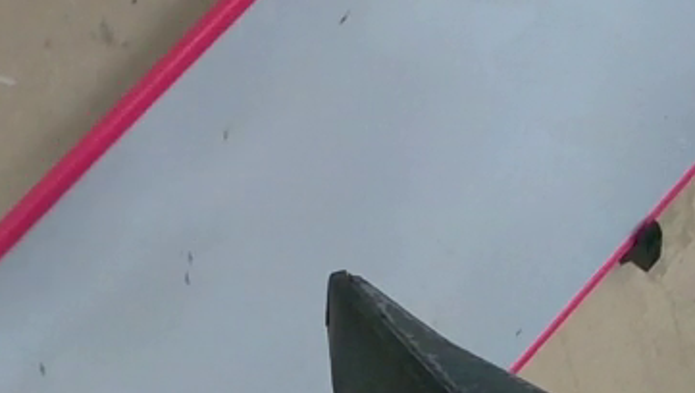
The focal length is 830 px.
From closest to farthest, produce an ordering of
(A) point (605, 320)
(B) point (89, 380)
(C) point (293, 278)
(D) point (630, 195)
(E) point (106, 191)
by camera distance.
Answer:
(E) point (106, 191)
(B) point (89, 380)
(C) point (293, 278)
(D) point (630, 195)
(A) point (605, 320)

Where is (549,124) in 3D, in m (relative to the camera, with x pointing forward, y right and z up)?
(0.353, 0.078, 0.029)

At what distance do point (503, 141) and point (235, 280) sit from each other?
12.5 cm

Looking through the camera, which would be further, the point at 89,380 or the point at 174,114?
the point at 89,380

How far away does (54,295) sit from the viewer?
22.6 cm

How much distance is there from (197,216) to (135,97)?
0.155 feet

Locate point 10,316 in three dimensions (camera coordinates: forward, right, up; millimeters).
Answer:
(219, -93, -34)

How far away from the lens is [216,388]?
292mm

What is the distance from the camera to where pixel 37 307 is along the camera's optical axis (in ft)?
0.735

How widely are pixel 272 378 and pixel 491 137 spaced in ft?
0.404

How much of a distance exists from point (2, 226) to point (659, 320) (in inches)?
15.41

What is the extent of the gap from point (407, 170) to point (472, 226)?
5.8cm

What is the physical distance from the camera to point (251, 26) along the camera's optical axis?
22.9 centimetres

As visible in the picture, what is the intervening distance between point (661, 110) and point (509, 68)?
12.1cm

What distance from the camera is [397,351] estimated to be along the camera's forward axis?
111mm

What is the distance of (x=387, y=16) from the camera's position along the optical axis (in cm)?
26.4

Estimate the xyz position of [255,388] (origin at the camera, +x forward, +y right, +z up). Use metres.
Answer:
(0.306, -0.035, -0.070)

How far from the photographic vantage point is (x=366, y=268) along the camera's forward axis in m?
0.318

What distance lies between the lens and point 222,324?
0.913 feet

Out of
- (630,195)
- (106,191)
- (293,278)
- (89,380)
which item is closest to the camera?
(106,191)

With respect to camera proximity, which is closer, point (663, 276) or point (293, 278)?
point (293, 278)

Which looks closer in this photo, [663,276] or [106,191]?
[106,191]

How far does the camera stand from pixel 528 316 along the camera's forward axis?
1.377 feet
